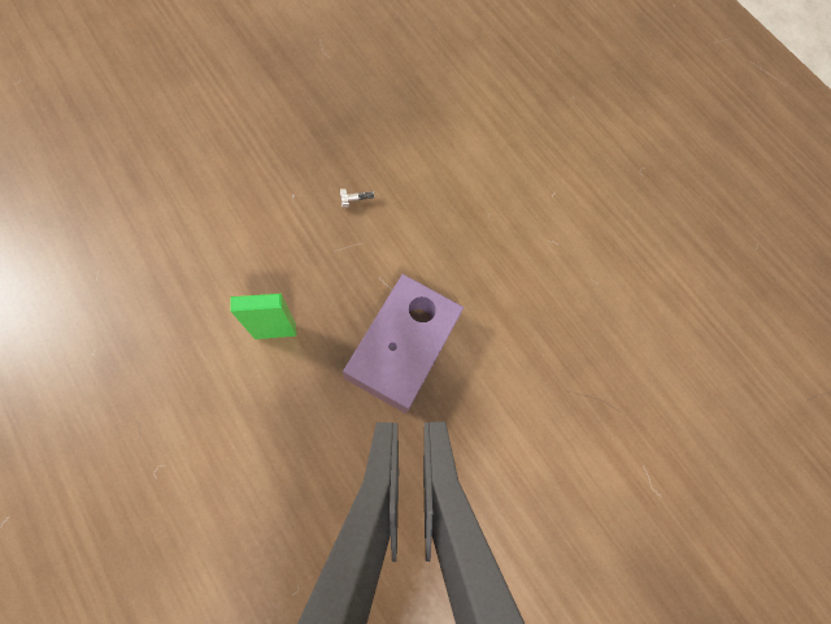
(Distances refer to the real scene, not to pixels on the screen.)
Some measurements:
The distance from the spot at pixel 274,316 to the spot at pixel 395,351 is 6.6 centimetres.
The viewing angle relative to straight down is 19°.
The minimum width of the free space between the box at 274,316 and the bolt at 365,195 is 8.0 centimetres.
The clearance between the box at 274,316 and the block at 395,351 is 3.7 centimetres.
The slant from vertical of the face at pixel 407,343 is 90°.
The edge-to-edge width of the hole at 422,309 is 1.5 centimetres.
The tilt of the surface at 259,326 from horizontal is 90°.
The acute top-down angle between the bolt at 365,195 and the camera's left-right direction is 12°.
